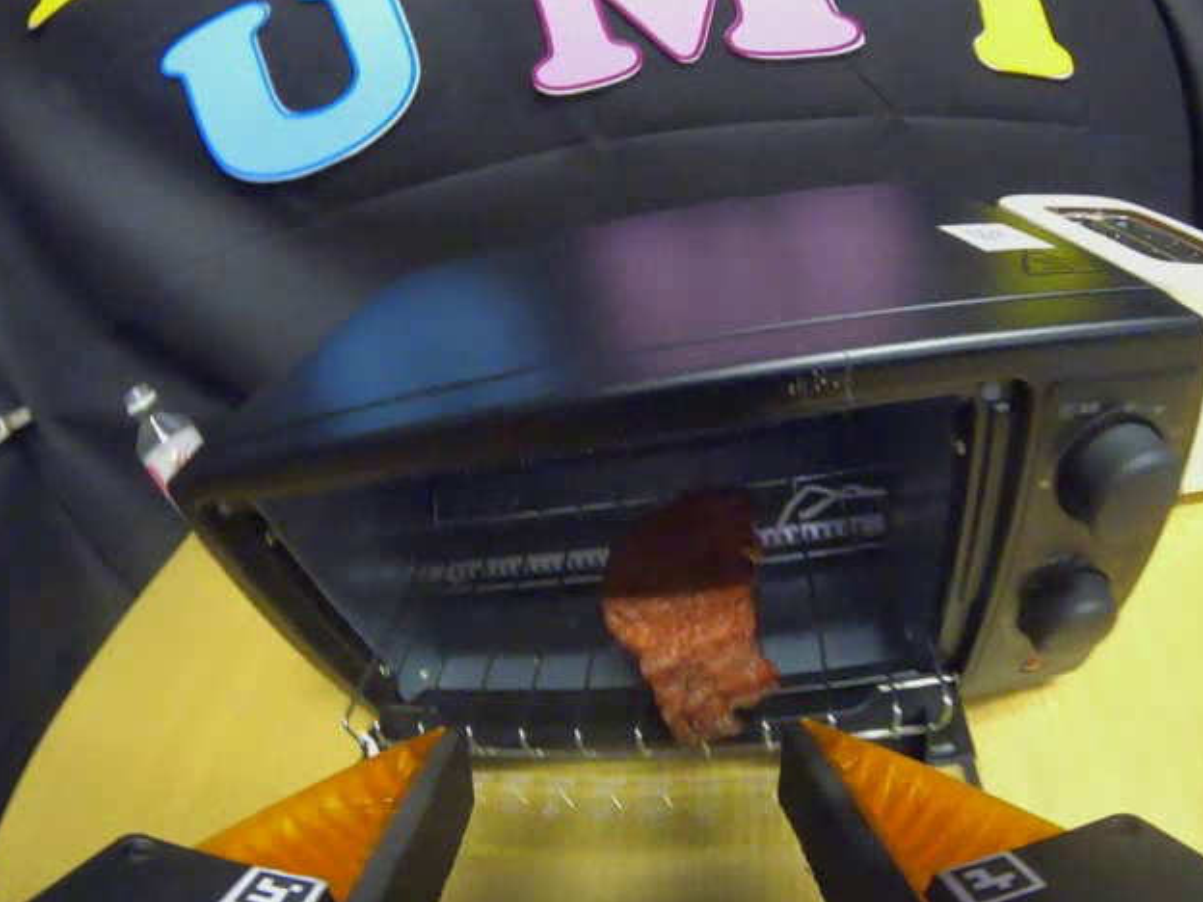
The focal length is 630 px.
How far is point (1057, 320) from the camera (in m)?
0.114
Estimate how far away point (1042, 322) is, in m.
0.115
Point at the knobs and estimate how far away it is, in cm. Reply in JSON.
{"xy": [1113, 475], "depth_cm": 12.1}
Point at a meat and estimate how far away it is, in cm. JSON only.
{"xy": [689, 623], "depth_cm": 20.4}
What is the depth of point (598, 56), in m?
0.478
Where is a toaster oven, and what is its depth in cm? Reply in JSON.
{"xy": [519, 344], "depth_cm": 17.4}
